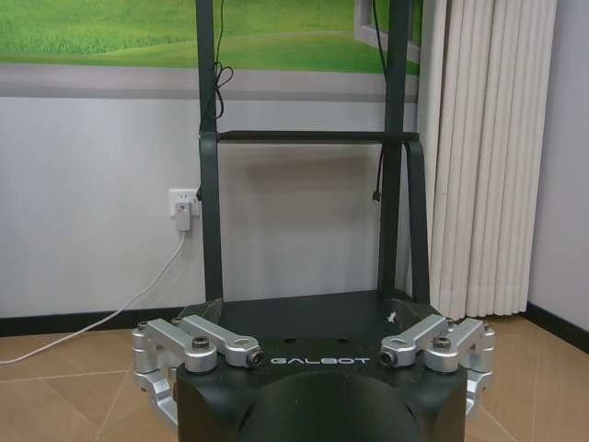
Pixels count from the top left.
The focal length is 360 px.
[INFO] the spot at pixel (28, 386) depth (from camera): 859 mm
[INFO] Euclidean the spot at pixel (500, 29)–the spot at pixel (566, 127): 342 mm
[INFO] distance camera to the spot at pixel (78, 198): 1041 mm
[INFO] the spot at pixel (304, 39) depth value: 1056 mm
[INFO] the spot at pixel (31, 111) z-depth: 978 mm
